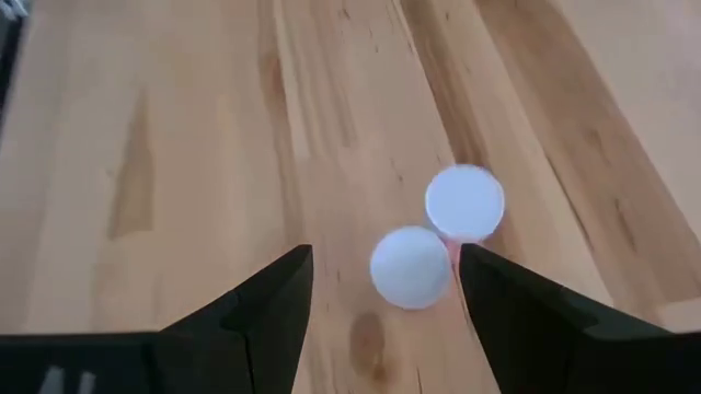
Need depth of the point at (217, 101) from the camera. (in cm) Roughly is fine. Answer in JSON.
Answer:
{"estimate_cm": 24}
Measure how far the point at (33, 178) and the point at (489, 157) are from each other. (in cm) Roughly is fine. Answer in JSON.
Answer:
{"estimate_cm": 30}
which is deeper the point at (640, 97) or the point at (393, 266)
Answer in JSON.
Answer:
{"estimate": "point at (640, 97)"}
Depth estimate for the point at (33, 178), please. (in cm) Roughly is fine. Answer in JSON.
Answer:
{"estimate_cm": 25}
